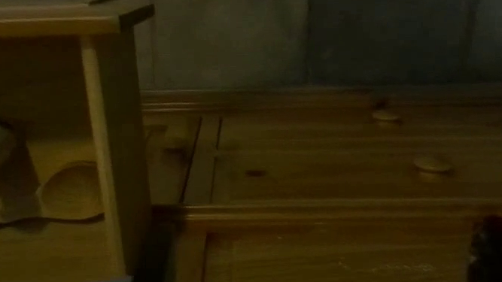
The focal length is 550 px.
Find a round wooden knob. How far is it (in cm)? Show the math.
Pixel: (433, 165)
Edges: (414, 165), (452, 165)
Apparent size = 452 - 414 = 38 px
Real size ≈ 4.8 cm
Distance = focal length × real size / apparent size = 550 × 4.8 / 38 = 69.5 cm
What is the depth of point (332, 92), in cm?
103.3
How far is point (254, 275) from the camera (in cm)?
47.9
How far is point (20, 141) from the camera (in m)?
0.503
